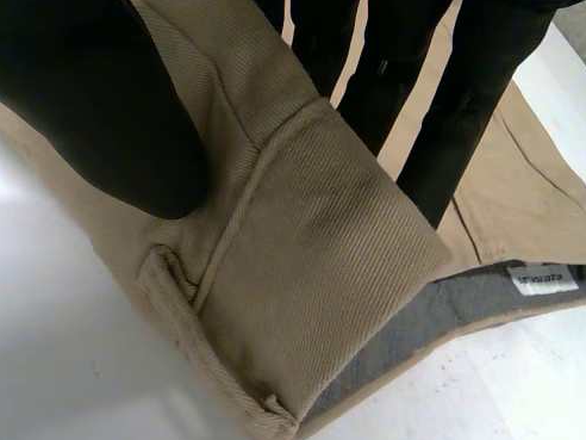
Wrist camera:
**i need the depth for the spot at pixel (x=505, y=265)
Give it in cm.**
27

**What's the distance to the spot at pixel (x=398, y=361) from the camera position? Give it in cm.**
19

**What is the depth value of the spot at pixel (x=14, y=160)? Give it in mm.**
150

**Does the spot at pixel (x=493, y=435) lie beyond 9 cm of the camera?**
yes

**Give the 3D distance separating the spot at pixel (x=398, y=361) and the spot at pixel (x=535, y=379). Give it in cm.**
9

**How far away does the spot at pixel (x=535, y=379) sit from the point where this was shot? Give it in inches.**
9

